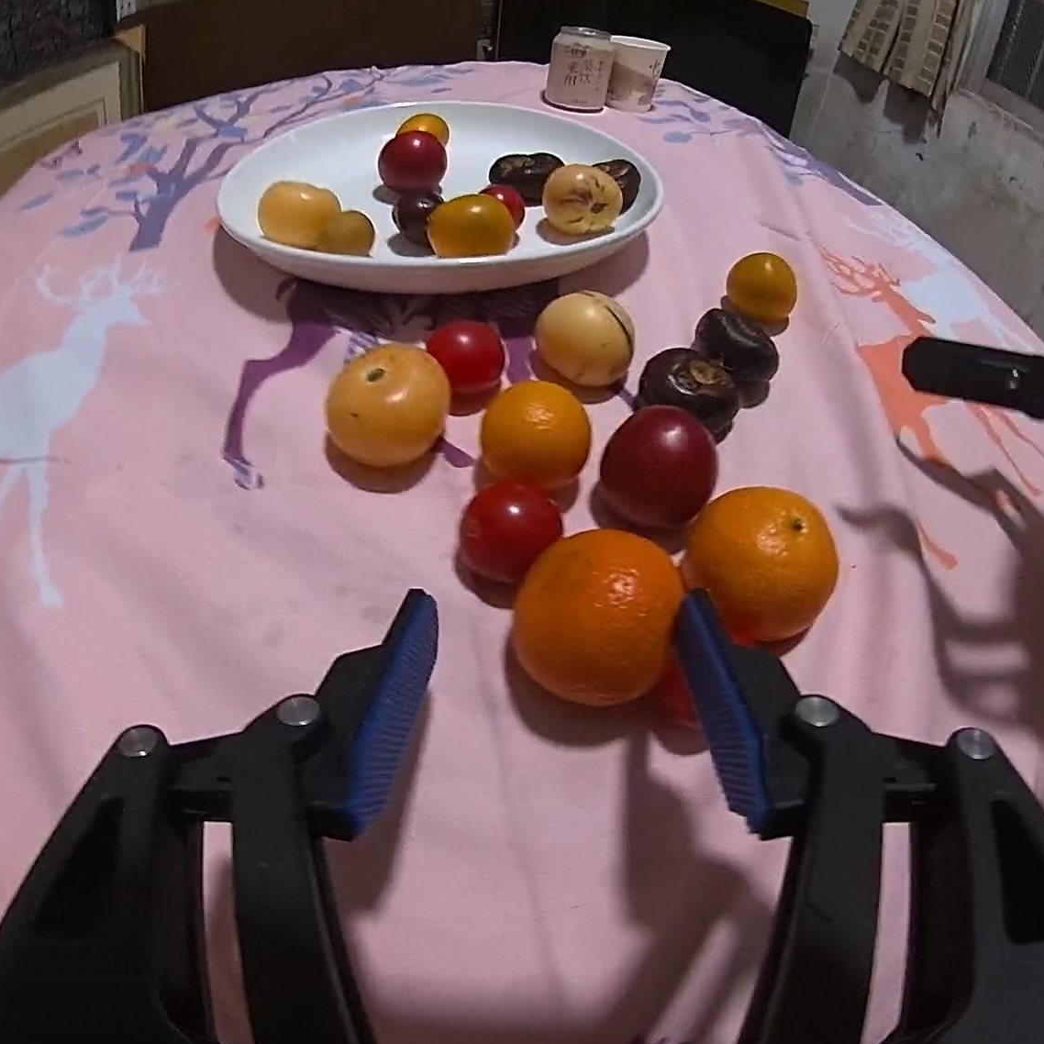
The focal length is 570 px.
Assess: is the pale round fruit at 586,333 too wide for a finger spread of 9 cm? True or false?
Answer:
False
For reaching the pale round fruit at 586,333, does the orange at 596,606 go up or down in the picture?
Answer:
Up
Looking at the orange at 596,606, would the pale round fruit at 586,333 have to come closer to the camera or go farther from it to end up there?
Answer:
Closer
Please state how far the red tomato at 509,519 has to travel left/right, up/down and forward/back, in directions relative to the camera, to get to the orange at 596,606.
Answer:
Right 2.1 cm, down 1.7 cm, back 2.8 cm
